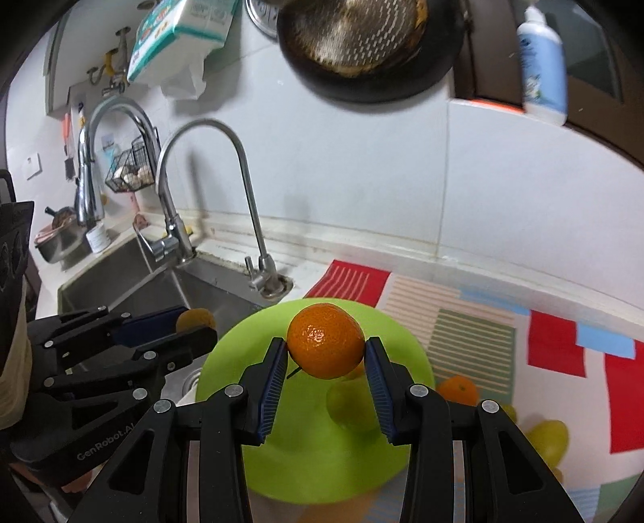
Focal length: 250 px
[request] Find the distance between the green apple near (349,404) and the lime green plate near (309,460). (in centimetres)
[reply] 6.1 centimetres
